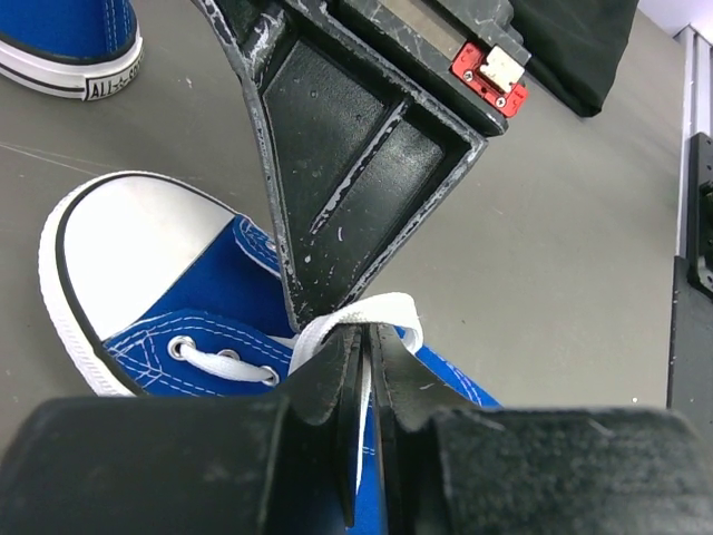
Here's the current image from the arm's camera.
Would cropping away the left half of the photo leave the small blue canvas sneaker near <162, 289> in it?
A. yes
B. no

B.

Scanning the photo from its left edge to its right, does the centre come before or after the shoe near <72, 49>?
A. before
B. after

B.

